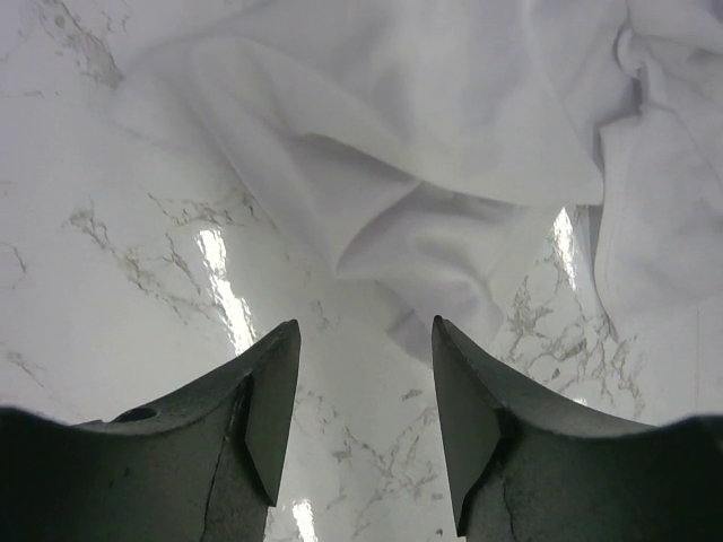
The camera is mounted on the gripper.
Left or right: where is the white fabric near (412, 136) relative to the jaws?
Right!
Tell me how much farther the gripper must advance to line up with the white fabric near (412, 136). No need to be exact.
Estimated 14 cm.
